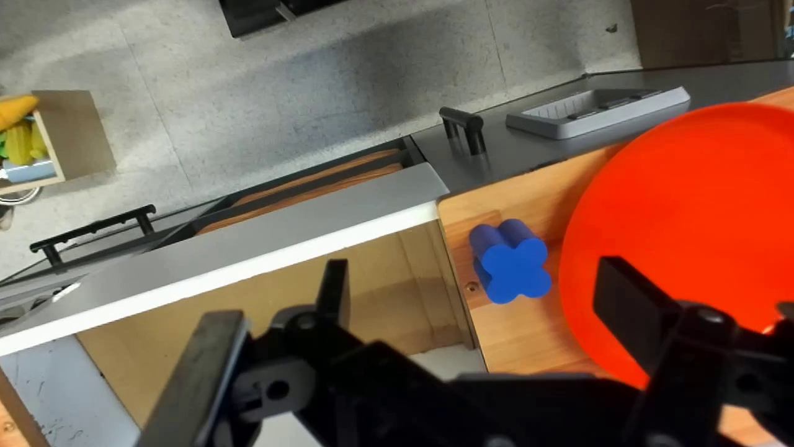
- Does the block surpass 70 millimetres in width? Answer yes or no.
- No.
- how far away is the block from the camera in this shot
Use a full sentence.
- The range from the camera to the block is 262 millimetres.
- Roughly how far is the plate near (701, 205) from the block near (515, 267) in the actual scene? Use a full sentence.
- distance from the plate to the block is roughly 140 millimetres
